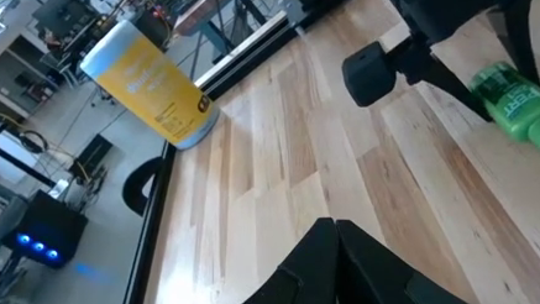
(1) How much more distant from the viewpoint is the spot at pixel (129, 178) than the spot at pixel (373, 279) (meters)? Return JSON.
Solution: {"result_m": 0.626}
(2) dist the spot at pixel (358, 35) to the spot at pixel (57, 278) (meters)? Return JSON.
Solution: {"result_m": 3.579}
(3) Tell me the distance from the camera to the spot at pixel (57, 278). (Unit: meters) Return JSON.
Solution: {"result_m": 3.365}
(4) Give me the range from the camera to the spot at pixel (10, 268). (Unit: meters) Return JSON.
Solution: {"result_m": 3.516}
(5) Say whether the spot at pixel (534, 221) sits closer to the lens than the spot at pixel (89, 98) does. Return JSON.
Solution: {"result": true}
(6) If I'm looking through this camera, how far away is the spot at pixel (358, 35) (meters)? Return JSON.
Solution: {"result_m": 0.573}
